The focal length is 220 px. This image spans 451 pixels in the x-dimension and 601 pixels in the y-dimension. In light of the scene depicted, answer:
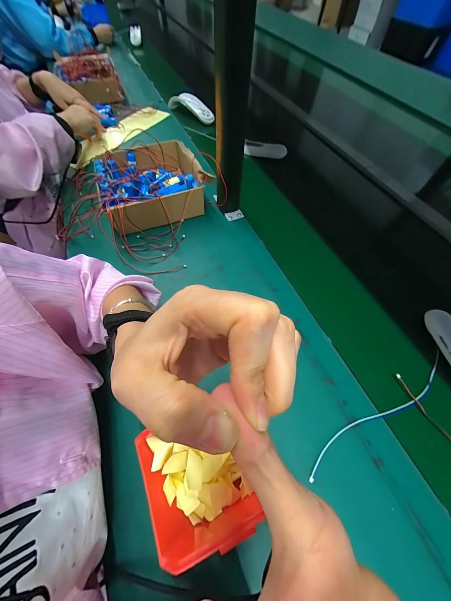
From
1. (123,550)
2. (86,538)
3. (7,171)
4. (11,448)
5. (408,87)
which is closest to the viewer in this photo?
(11,448)

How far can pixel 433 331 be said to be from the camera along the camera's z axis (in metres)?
0.385

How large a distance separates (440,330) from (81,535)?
0.559 metres

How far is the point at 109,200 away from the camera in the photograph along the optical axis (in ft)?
1.371

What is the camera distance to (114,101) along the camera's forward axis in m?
0.695

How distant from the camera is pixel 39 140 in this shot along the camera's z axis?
44.6 cm

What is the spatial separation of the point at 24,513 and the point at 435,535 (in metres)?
0.419

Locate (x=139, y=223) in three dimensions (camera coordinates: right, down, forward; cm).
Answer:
(-18.3, -16.3, 46.3)

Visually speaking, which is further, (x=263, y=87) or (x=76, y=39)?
(x=76, y=39)

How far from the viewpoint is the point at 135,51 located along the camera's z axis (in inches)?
39.98

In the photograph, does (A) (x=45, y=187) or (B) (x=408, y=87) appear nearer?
(A) (x=45, y=187)

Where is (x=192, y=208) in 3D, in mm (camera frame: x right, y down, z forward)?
(-74, -209, 495)

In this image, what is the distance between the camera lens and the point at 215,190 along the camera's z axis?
0.531 m

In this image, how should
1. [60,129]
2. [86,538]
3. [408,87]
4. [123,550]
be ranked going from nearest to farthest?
[86,538] → [123,550] → [60,129] → [408,87]

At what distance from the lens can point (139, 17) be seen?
1508 mm

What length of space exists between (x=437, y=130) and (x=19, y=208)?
163.4 cm

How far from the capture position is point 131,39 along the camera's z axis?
38.07 inches

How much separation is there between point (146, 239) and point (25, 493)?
1.330 ft

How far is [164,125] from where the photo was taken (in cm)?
70.9

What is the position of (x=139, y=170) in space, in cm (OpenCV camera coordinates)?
(-20.6, -31.2, 52.5)

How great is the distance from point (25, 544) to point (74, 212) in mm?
494

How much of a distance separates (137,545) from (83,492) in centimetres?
11.1

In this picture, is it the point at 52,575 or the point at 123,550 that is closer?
the point at 52,575
